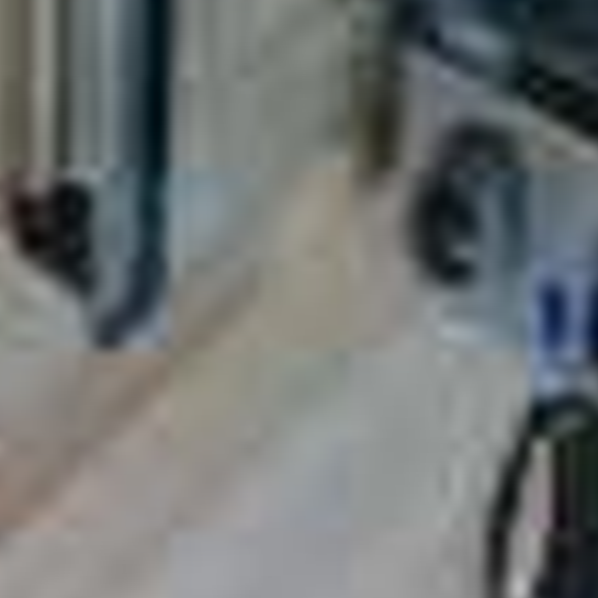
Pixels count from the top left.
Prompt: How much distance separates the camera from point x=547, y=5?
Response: 50.0 centimetres

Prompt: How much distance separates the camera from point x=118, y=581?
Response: 48.8 centimetres

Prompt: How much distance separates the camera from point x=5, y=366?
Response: 40.8 centimetres

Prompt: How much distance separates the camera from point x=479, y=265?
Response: 48.1 centimetres

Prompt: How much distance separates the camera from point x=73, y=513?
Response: 45.5 centimetres

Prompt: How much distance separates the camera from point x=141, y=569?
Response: 49.8 centimetres

